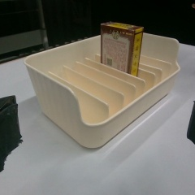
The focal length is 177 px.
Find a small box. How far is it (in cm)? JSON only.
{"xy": [121, 48], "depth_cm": 27.0}
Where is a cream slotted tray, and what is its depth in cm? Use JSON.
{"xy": [85, 125], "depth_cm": 19.0}
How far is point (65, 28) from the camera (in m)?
2.065
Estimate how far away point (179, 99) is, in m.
0.312
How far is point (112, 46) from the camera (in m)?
0.280
